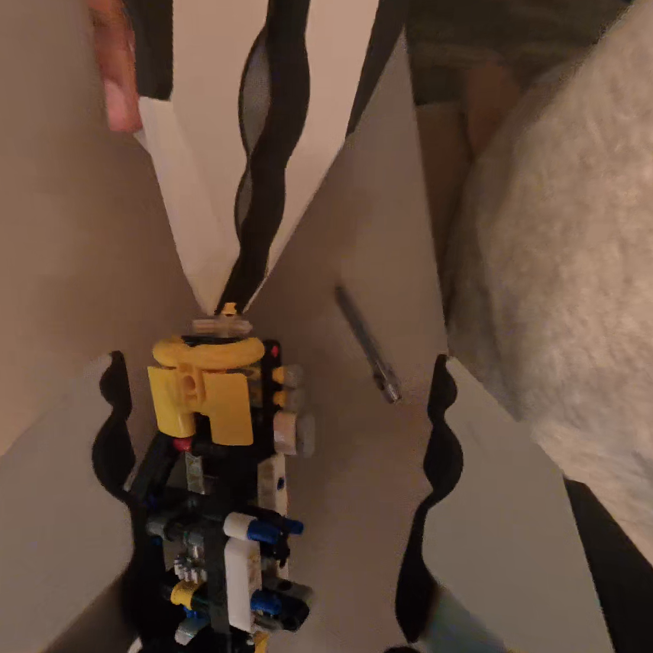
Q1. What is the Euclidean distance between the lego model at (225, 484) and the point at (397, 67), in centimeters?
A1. About 21 cm.

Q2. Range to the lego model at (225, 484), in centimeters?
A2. About 15 cm.

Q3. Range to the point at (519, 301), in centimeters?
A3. About 23 cm.

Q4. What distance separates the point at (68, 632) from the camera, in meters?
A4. About 0.05 m.

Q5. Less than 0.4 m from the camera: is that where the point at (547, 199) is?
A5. Yep.

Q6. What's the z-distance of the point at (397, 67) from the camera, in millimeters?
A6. About 257 mm.

